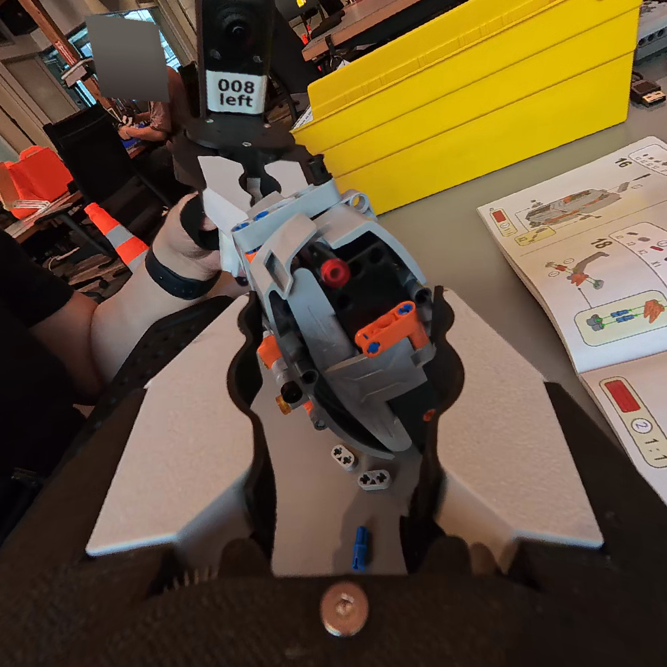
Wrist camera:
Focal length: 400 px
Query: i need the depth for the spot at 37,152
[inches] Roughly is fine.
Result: 104 inches
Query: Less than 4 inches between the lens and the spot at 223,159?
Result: no
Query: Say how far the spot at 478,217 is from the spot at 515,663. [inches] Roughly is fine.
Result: 12 inches
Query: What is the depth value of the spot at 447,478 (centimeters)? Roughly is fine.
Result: 7 centimeters
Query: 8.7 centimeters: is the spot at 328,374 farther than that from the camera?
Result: yes
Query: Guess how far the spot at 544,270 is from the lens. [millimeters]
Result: 206 millimeters
